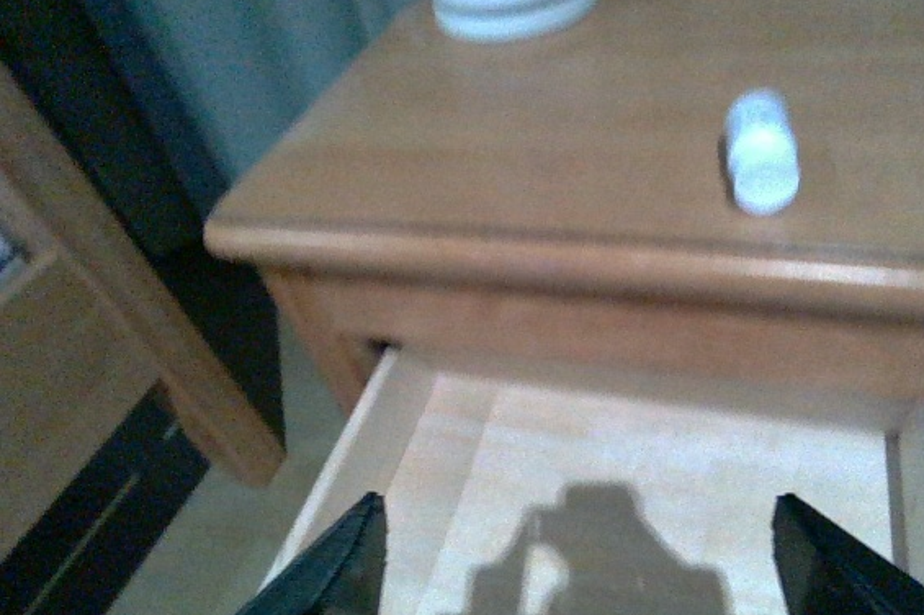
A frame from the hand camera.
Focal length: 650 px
The hand-frame displacement from the fingertips to the bottle at x=762, y=148 is 9.5 cm right, 1.3 cm up and 21.7 cm forward.
Compared with the fingertips, the drawer at x=368, y=429 sits off to the side by 11.2 cm left.
The nightstand at x=540, y=152 sits 29.4 cm from the gripper's fingertips.
